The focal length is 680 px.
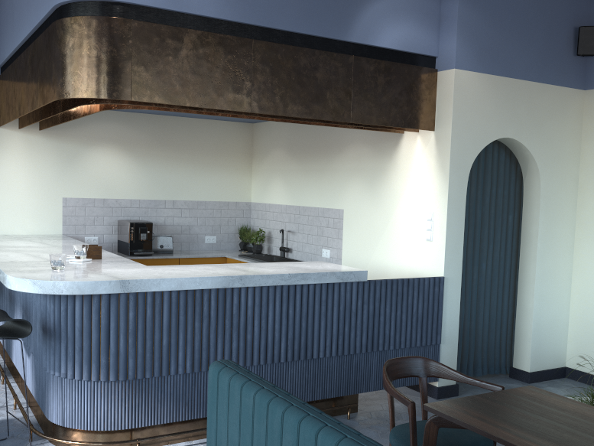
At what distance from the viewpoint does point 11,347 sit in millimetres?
5817

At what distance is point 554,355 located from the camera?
622 cm

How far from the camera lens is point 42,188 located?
24.1 feet

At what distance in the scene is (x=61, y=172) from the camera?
742 centimetres

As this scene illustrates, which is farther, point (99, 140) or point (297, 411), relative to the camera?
point (99, 140)

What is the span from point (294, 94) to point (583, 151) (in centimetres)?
295

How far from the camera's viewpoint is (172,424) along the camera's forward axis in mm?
4386

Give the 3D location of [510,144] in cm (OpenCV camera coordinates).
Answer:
(188, -69, 595)

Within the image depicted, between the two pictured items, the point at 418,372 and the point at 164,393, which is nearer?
the point at 418,372

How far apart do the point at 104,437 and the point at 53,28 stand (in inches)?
103

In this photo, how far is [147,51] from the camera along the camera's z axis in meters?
4.38

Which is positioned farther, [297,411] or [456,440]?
[456,440]

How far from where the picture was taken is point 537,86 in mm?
5866

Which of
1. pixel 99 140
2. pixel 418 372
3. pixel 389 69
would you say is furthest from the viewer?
pixel 99 140

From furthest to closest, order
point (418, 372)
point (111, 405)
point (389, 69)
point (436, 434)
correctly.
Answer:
1. point (389, 69)
2. point (111, 405)
3. point (418, 372)
4. point (436, 434)

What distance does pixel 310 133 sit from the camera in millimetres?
7311

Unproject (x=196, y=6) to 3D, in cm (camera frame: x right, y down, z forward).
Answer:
(-66, -141, 452)

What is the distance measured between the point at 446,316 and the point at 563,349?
1.55m

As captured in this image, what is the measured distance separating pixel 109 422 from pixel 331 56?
2.96m

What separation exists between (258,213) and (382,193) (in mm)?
2546

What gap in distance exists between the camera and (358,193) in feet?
21.4

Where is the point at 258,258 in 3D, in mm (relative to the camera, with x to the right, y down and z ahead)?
(-410, 388, 7310)

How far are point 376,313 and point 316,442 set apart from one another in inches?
121
